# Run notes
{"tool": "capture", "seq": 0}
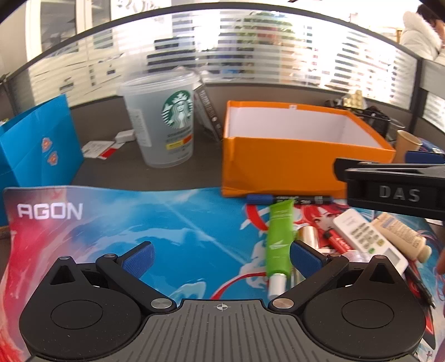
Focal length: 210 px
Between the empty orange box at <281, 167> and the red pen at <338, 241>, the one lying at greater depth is the empty orange box.
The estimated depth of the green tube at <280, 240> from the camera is 24.0cm.
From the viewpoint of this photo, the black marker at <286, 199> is 31.3cm away.
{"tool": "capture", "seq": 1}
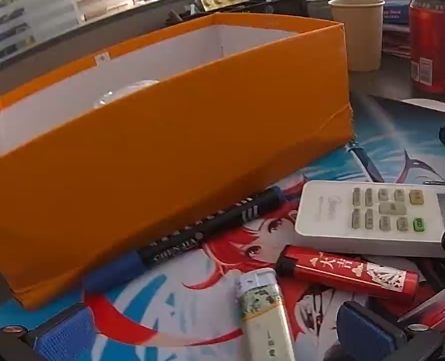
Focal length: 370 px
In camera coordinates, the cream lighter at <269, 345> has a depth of 16.4cm.
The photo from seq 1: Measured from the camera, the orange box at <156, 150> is 22.0cm away.
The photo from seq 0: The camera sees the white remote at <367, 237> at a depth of 23.7cm.
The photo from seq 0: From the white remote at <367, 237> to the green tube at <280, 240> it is 13.6cm.
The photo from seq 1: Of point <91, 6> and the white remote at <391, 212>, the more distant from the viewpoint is point <91, 6>.
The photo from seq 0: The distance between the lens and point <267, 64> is 45.2cm.
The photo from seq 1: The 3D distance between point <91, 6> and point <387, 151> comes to 40.0cm.
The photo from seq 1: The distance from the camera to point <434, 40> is 33.9cm.
